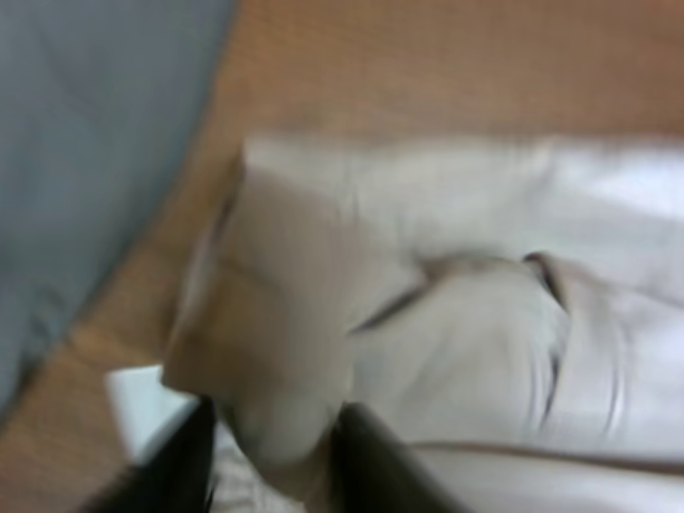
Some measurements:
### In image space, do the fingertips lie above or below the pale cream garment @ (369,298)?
Below

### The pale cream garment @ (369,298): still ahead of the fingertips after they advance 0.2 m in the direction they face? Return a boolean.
False

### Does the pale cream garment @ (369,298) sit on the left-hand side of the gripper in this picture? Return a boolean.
False

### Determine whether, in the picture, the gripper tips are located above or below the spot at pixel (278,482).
Above

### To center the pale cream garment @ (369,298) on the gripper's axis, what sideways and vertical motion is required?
Right: 0.036 m, then down: 0.025 m

